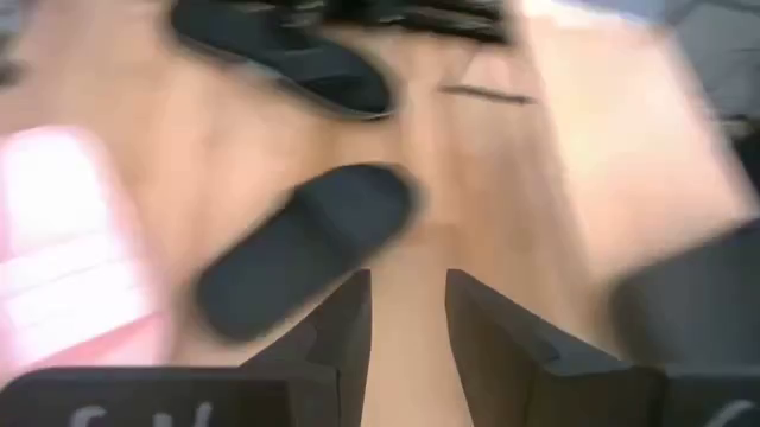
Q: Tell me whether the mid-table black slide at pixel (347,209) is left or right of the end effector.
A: Left.
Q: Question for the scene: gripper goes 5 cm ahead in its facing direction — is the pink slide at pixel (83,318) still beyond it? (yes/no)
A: Yes.
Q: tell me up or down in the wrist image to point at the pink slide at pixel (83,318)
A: Down.
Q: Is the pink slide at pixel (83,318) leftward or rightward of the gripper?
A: Left.
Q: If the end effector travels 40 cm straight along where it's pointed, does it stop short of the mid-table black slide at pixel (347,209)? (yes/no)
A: No.
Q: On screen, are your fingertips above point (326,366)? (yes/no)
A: Yes.
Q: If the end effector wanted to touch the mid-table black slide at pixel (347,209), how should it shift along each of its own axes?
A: 3.8 cm to the left, 5.9 cm down, 22.5 cm forward.
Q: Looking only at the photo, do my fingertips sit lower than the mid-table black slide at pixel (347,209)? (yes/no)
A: Yes.
